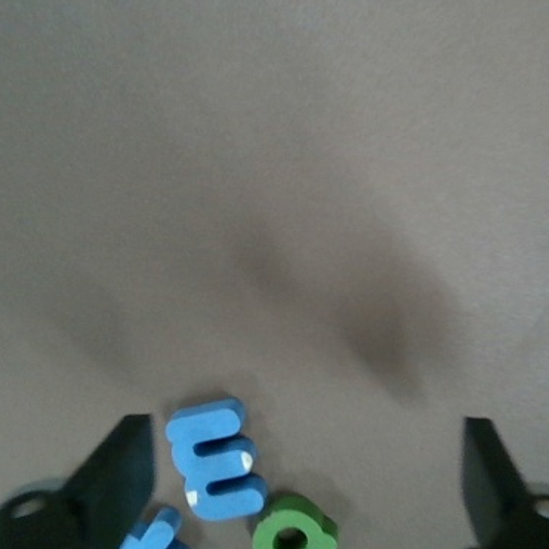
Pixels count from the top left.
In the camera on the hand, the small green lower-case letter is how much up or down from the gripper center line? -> Down: 39 mm.
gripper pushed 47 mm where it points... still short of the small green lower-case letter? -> No.
